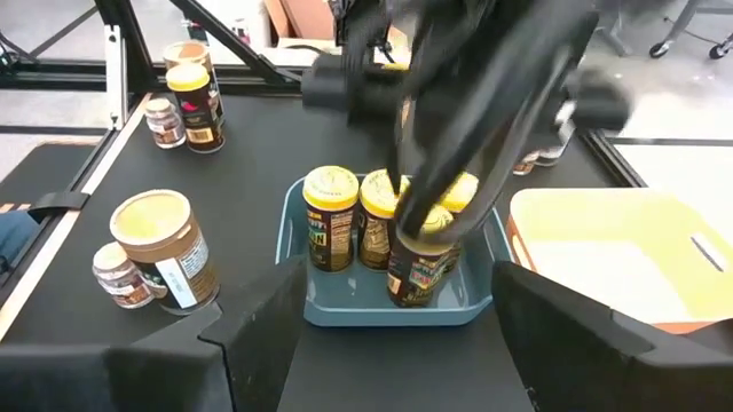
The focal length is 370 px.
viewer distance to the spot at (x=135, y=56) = 573 mm
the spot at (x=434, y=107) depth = 165 mm
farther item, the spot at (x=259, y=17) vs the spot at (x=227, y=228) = the spot at (x=259, y=17)
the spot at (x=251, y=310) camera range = 69 mm
